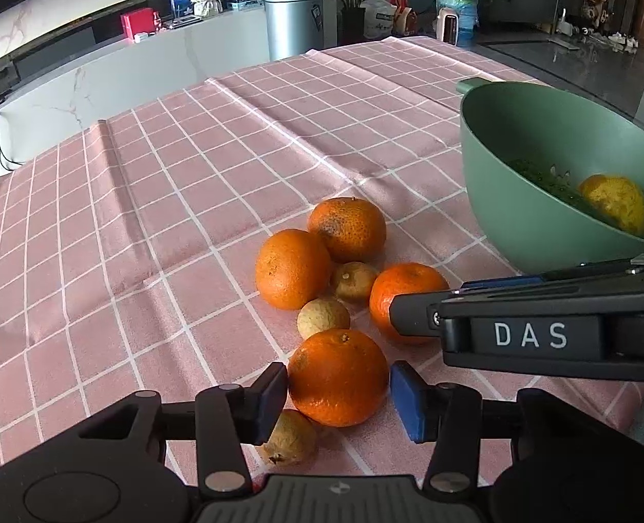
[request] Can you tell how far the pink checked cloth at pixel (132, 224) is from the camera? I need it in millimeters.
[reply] 273
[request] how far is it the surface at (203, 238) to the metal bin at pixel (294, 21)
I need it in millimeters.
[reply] 1449
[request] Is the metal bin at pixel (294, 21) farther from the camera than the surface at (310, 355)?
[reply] Yes.
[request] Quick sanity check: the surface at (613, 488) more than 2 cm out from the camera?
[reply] Yes.
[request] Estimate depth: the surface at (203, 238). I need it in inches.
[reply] 10.1
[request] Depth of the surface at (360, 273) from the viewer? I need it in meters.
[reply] 0.204
